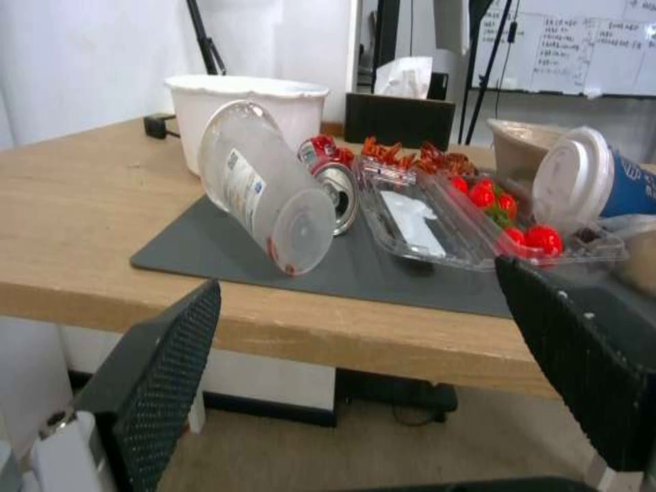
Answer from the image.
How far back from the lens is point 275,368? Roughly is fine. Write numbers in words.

One hundred four centimetres

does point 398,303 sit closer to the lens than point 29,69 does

Yes

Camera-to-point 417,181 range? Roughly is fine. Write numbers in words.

Forty centimetres

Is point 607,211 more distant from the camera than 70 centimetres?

No

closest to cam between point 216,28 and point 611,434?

Point 611,434

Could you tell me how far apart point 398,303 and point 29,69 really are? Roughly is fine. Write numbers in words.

One hundred six centimetres

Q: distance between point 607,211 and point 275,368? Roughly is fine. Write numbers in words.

Eighty-nine centimetres

